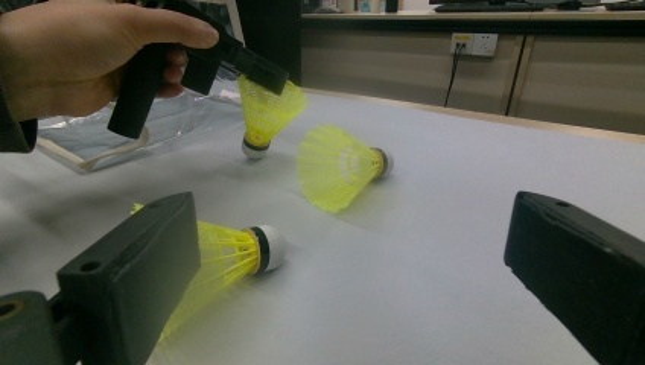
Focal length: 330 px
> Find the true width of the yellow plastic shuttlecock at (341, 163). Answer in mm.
roughly 60 mm
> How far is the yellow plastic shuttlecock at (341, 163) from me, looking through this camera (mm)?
roughly 270 mm
